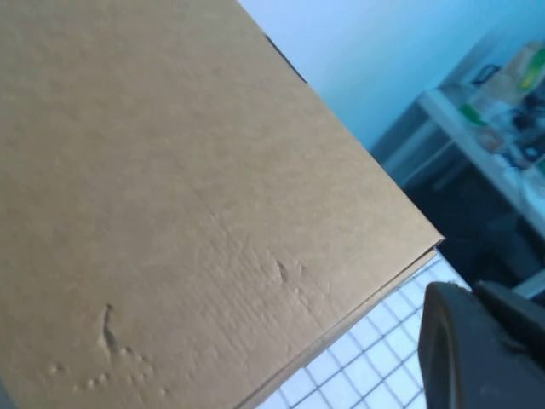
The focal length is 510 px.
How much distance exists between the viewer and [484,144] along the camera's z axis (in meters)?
1.291

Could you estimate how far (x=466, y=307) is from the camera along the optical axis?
10.3cm

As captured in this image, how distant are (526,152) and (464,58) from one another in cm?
28.6

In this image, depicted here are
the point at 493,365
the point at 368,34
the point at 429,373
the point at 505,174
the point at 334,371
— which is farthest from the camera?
the point at 505,174

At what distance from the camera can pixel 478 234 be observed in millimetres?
1992

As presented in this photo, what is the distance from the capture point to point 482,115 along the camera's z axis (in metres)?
1.300

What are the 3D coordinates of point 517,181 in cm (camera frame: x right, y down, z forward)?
(59.4, -7.0, 123.6)

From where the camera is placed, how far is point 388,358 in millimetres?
647

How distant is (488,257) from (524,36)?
954mm

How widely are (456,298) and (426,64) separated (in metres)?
1.080

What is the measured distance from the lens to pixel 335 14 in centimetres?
76.2

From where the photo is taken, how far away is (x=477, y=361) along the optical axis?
8.5 centimetres

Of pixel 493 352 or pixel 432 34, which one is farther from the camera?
pixel 432 34

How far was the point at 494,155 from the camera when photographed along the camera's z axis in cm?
126.0

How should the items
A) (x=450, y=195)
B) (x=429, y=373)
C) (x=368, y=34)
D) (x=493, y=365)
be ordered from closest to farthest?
1. (x=493, y=365)
2. (x=429, y=373)
3. (x=368, y=34)
4. (x=450, y=195)

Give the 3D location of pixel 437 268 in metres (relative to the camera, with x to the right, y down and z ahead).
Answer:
(0.263, 0.089, 0.803)

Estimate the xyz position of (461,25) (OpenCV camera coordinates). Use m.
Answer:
(0.387, -0.369, 1.036)

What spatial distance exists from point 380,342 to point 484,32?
79.6 centimetres

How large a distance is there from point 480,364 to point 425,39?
3.324 feet

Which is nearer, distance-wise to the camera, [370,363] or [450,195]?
[370,363]

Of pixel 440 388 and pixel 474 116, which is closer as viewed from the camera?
pixel 440 388

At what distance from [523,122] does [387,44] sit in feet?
1.770

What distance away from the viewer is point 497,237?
1.949 m
